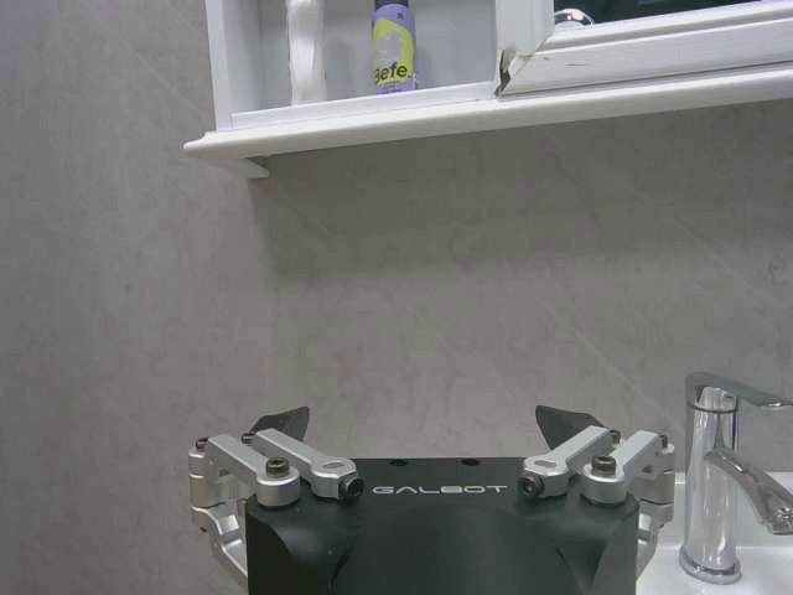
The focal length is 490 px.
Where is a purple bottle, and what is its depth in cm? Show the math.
Pixel: (394, 21)
Endpoints: (374, 47), (415, 46)
Span in the image = sqrt((415 - 374)**2 + (47 - 46)**2) = 41 px
True span ~ 4.1 cm
Depth = focal length * true span / span in the image = 490 * 4.1 / 41 = 49.0 cm
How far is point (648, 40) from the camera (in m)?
0.407
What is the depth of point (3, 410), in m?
0.665
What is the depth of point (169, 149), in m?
0.603
